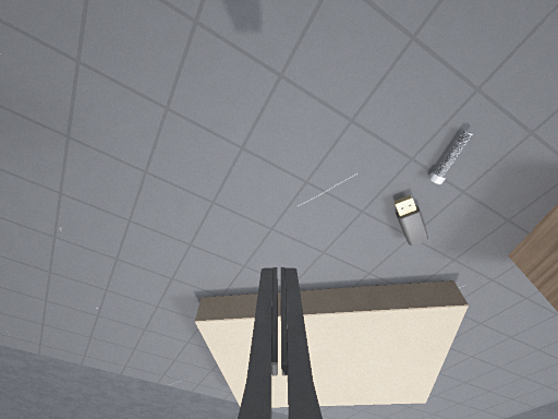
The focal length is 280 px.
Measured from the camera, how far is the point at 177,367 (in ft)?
1.203

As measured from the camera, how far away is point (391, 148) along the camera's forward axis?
0.183 metres

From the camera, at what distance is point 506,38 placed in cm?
14.6

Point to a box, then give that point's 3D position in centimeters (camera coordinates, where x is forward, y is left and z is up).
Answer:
(348,340), at (27.0, -6.7, -12.7)

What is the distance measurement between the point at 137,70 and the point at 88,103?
0.040 m

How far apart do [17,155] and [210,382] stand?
0.353 metres

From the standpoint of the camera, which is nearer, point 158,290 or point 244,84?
point 244,84

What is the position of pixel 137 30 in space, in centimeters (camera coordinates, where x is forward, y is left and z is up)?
(14.7, 7.4, 9.4)

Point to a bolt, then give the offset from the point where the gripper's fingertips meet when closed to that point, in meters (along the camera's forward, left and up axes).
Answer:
[449, 158], offset (0.085, -0.109, 0.054)

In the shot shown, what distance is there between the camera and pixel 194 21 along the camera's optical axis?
144 mm

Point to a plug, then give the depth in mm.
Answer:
(411,220), 204 mm

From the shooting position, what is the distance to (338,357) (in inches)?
11.38

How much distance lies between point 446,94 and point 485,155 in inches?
2.14

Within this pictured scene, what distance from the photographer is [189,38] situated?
0.149 meters

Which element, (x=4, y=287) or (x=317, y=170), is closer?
(x=317, y=170)

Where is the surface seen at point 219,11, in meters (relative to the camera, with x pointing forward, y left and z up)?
(0.141, 0.030, 0.100)

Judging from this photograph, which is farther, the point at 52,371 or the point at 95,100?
the point at 52,371

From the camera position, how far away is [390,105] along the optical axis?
0.167 metres

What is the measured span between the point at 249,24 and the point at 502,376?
492 millimetres

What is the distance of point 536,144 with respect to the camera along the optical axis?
7.06 inches
